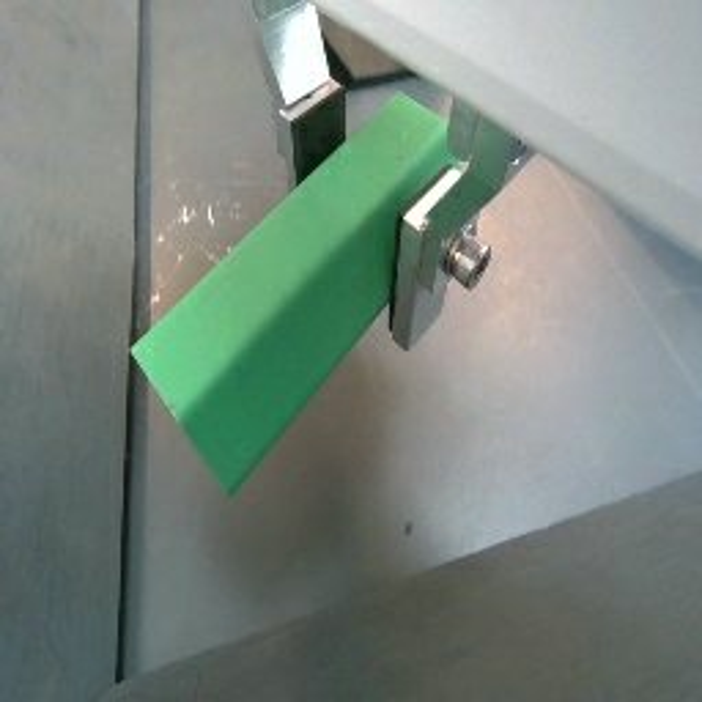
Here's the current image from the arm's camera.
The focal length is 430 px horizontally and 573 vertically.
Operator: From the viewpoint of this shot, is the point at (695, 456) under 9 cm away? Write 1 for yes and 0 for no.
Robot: 0
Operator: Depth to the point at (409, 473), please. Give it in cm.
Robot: 17.7 cm
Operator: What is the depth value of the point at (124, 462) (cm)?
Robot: 18.1 cm
